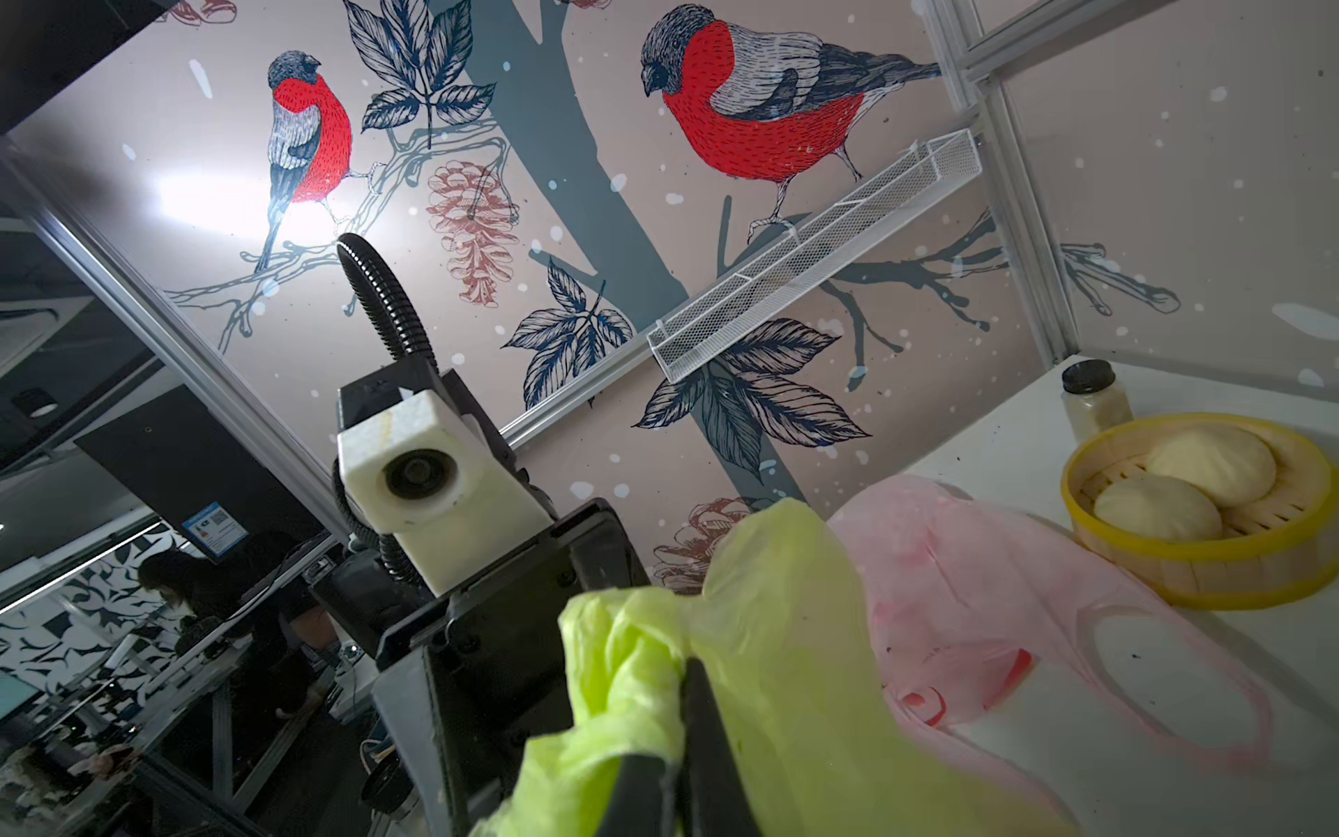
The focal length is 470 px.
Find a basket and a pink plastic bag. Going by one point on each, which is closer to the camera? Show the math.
Basket: at (1183, 570), depth ≈ 37.4 cm
Pink plastic bag: at (987, 594), depth ≈ 47.3 cm
Comparison: 37.4 < 47.3
Closer to the camera: basket
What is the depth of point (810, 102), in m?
0.623
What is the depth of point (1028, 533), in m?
0.487
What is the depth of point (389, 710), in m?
0.139
